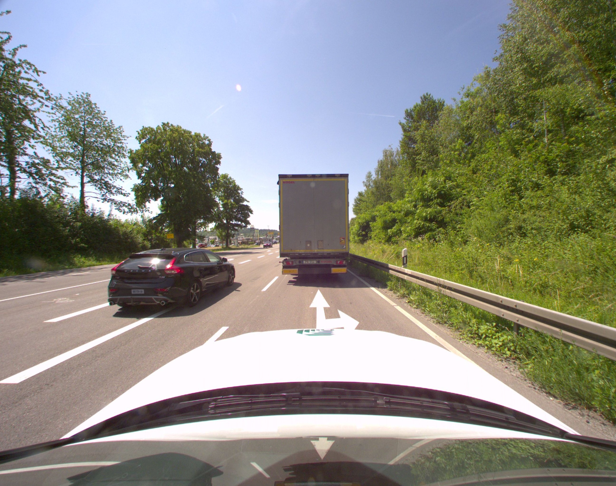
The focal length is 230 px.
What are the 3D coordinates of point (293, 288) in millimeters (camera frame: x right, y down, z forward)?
(-636, 1551, 7698)

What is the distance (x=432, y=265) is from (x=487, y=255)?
2.34 metres

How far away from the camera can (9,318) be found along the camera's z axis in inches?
187

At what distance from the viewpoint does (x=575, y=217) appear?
7132mm

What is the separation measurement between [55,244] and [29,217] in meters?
2.49

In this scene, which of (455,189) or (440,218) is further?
(455,189)

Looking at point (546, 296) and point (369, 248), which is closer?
point (546, 296)

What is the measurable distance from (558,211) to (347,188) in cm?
643

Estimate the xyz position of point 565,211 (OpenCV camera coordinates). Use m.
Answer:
(8.74, -1.05, 7.97)

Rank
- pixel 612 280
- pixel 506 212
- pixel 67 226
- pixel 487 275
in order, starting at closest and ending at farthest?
pixel 612 280, pixel 487 275, pixel 506 212, pixel 67 226

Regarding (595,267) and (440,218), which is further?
(440,218)

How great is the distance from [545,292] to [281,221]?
7323mm

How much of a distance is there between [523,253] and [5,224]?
28396 millimetres

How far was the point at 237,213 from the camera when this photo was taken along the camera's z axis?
58970mm

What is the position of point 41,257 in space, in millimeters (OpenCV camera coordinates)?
(-19962, 1183, 16982)

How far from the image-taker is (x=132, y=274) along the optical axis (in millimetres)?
4173

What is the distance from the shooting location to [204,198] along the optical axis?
1290 inches

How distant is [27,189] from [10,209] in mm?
2720

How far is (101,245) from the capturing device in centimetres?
2341

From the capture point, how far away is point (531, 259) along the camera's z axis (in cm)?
598

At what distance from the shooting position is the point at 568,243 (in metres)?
5.71

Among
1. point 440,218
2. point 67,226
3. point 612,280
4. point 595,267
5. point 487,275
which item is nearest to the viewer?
point 612,280

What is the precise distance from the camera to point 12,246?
15.8m
